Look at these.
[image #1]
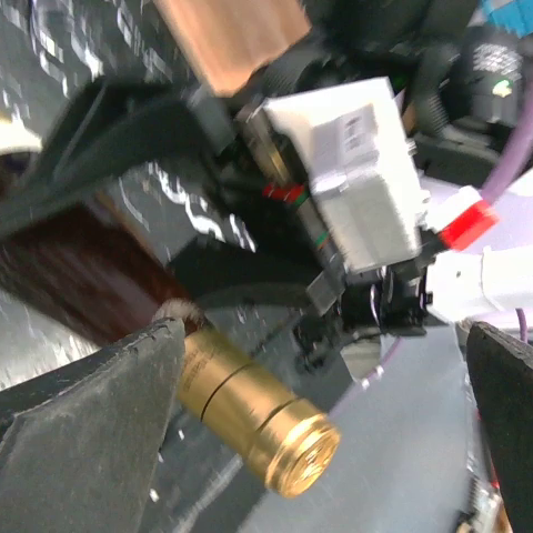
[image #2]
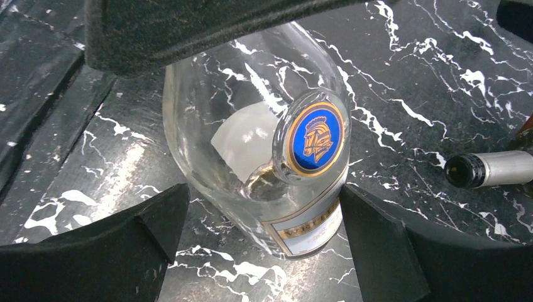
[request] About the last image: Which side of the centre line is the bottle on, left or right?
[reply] right
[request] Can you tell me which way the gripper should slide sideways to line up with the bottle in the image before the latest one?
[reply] left
